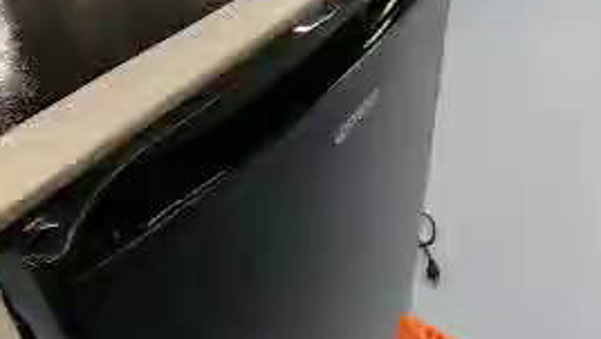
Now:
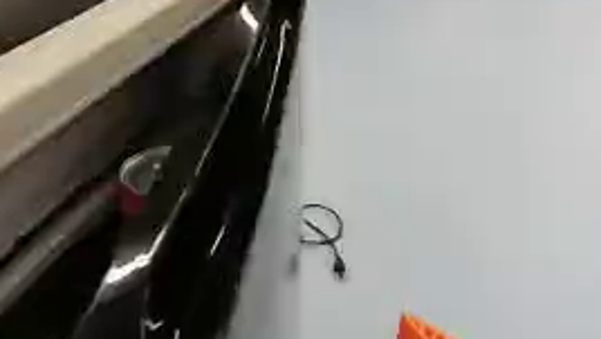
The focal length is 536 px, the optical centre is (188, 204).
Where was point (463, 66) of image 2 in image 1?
[570, 69]
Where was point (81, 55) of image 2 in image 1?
[257, 31]
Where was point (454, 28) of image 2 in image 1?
[560, 28]
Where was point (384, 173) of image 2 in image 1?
[482, 179]
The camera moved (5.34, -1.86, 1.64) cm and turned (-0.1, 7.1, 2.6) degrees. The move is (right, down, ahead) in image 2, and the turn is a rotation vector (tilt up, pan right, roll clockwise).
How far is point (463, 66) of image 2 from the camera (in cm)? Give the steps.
Match in image 1: (570, 69)
Lens distortion: small
Without the rotation = (570, 69) rotated by (0.1, -7.1, -2.6) degrees = (472, 64)
Parallax in x = 472 - 463 = 9 px, too small to triangulate
Estimated depth ≈ 211.0 cm
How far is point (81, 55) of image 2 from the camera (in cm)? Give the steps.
Match in image 1: (257, 31)
Lens distortion: small
Without the rotation = (257, 31) rotated by (0.1, -7.1, -2.6) degrees = (182, 30)
Parallax in x = 182 - 81 = 101 px
Pixels from centre = 182 - 188 = -6 px
Depth = (focal length * move right - pixels from centre * move ahead) / parallax = (536 * 5.34 - (-6) * 1.64) / 101 = (2862.24 - (-9.84)) / 101 = 2872.08 / 101 = 28.4 cm
